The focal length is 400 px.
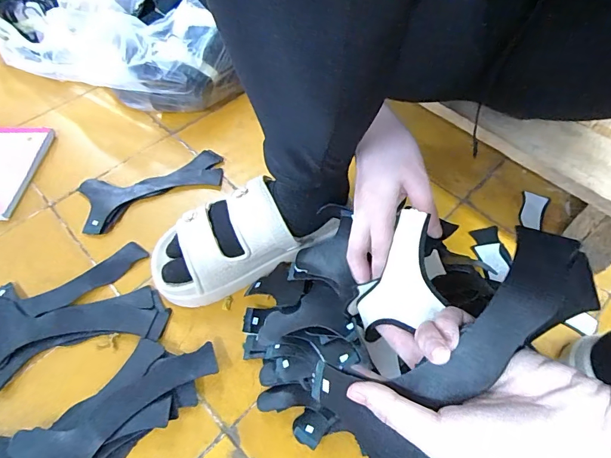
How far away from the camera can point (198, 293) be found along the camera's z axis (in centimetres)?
44.5

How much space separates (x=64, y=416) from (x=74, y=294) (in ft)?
0.445

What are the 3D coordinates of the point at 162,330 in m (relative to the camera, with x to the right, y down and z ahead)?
(-0.159, 0.113, 0.447)

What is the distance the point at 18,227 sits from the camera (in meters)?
0.544

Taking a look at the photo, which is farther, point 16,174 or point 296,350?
point 16,174

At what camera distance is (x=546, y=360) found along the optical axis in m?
0.204

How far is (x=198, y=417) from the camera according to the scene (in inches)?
15.59

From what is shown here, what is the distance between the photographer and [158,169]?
23.13 inches

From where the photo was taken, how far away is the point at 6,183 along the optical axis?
1.839 ft

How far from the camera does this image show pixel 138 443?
15.13 inches

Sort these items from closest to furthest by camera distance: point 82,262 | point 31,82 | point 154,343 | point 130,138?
point 154,343 → point 82,262 → point 130,138 → point 31,82

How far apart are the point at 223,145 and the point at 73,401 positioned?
1.252ft

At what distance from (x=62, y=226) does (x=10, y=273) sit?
8.0cm

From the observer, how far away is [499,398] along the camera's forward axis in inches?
8.34

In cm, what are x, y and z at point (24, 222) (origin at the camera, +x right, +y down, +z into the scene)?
(-38.1, -0.8, 54.8)

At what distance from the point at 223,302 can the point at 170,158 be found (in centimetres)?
25.6

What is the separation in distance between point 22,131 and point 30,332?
337 mm

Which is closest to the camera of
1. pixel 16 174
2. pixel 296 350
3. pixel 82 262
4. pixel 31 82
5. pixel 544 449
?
pixel 544 449

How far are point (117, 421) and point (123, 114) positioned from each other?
0.487m

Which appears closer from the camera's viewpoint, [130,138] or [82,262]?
[82,262]

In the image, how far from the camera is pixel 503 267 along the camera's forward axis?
1.519 feet

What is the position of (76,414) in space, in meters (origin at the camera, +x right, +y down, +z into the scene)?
(-0.224, 0.182, 0.395)

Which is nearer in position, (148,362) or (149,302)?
(148,362)
